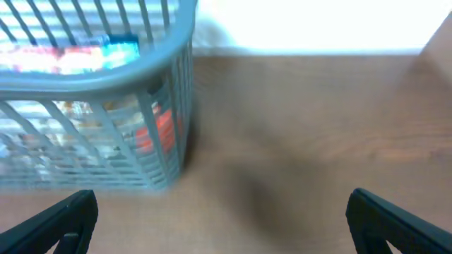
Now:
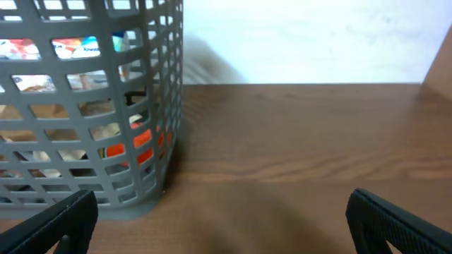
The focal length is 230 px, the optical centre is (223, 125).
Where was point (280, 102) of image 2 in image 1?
[280, 77]
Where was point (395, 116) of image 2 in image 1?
[382, 95]
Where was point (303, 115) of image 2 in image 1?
[299, 93]
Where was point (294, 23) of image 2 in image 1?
out of view
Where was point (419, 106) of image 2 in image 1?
[408, 82]
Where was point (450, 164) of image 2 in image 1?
[412, 146]
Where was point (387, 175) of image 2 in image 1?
[359, 156]
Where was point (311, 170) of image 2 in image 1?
[299, 151]
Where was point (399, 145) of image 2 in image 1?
[377, 127]
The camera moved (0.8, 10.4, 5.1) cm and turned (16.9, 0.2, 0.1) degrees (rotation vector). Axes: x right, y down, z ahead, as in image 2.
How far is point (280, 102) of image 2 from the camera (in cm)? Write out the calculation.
Same point in image 1: (280, 77)
Lens distortion: small
Without the rotation = (280, 77) rotated by (-16.9, -0.2, -0.1) degrees = (278, 145)
Disparity in y = 145 - 102 = 43 px
Pixels from centre = 145 - 125 = 20 px
Depth = (focal length * move down - pixels from centre * move ahead) / disparity = (230 * 10.4 - 20 * 5.1) / 43 = (2392 - 102) / 43 = 2290 / 43 = 53.3 cm
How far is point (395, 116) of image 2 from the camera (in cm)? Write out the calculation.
Same point in image 1: (382, 95)
Lens distortion: small
Without the rotation = (382, 95) rotated by (-16.9, -0.2, -0.1) degrees = (382, 163)
Disparity in y = 163 - 116 = 47 px
Pixels from centre = 163 - 125 = 38 px
Depth = (focal length * move down - pixels from centre * move ahead) / disparity = (230 * 10.4 - 38 * 5.1) / 47 = (2392 - 193.8) / 47 = 2198.2 / 47 = 46.8 cm
